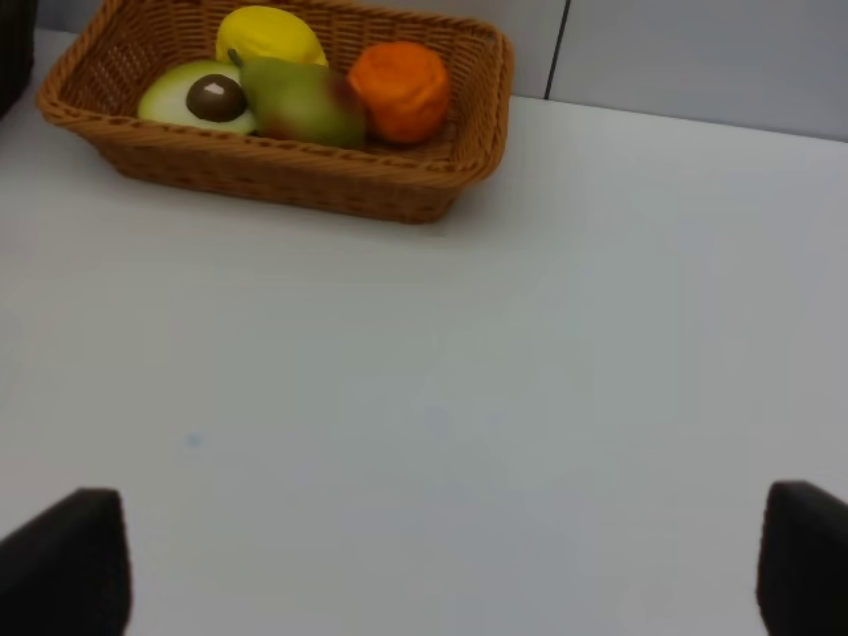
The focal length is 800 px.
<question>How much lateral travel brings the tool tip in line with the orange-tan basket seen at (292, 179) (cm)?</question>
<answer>8.7 cm to the left</answer>
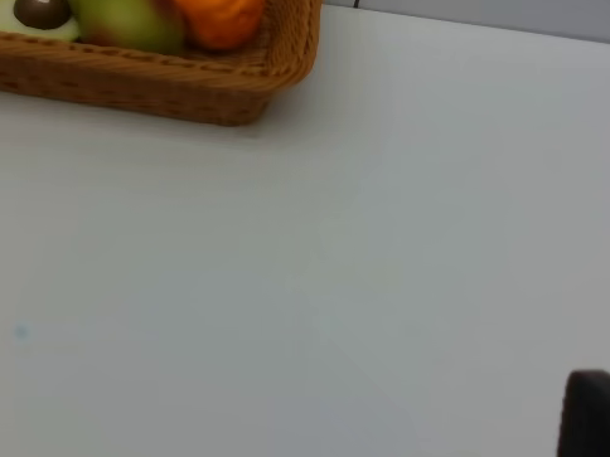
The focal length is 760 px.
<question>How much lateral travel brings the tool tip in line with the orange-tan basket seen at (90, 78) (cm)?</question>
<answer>10.3 cm to the left</answer>
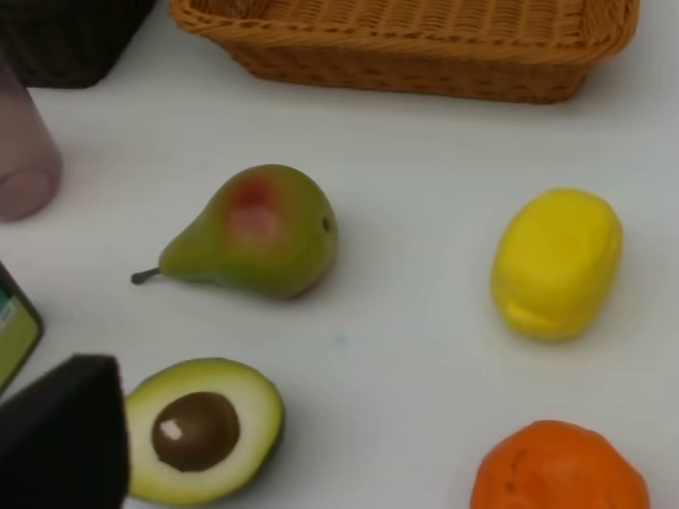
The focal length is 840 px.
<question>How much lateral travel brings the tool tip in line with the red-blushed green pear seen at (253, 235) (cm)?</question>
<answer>9.6 cm to the left</answer>
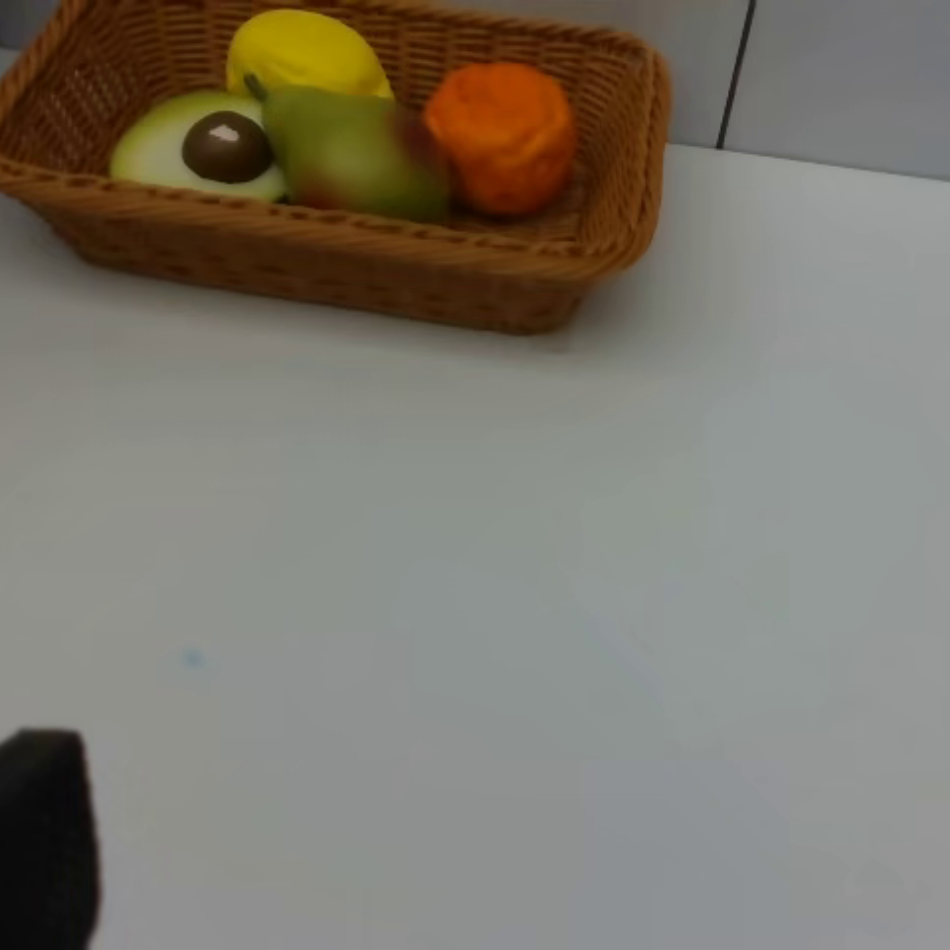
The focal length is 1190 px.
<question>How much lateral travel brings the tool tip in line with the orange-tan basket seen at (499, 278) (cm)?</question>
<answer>1.7 cm to the left</answer>
